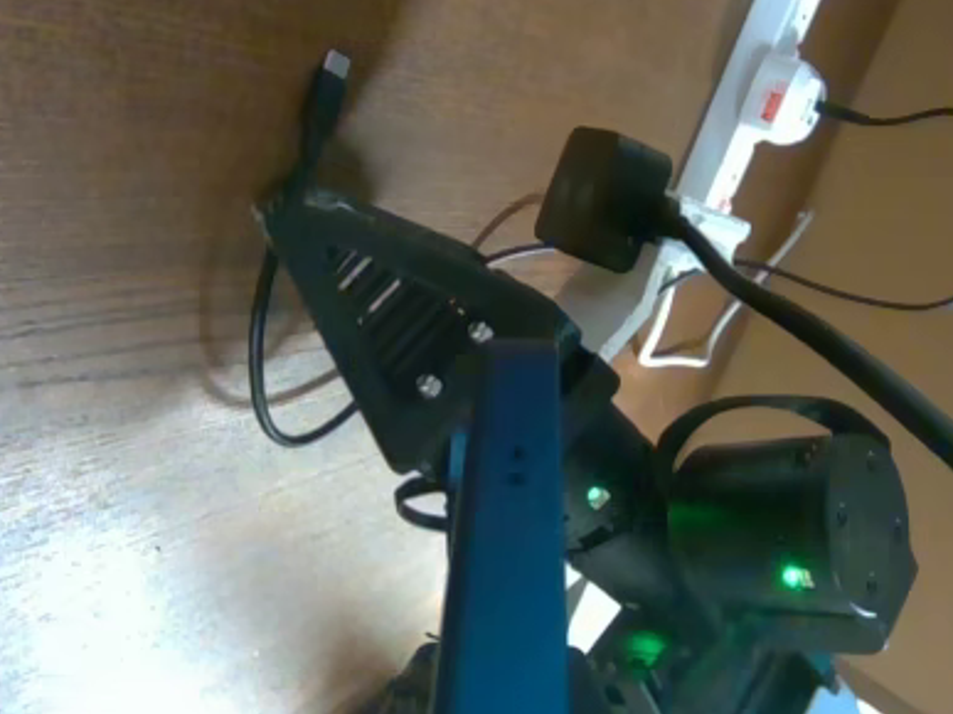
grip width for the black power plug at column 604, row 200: 0.04 m
